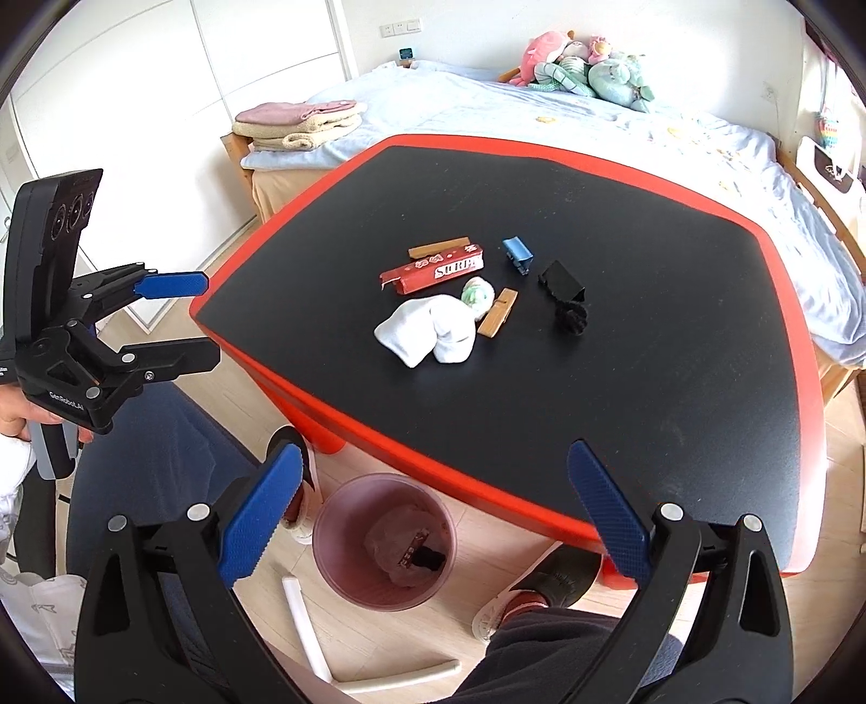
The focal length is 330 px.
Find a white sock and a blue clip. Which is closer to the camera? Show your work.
White sock: at (440, 324), depth: about 22.1 cm
Blue clip: at (521, 258), depth: about 27.1 cm
Compare the depths: 22.1 < 27.1
Closer: white sock
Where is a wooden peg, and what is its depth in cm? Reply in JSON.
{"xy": [494, 319], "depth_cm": 24.4}
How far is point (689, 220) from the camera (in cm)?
31.6
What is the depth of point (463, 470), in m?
0.195
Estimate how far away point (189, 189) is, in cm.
102.6
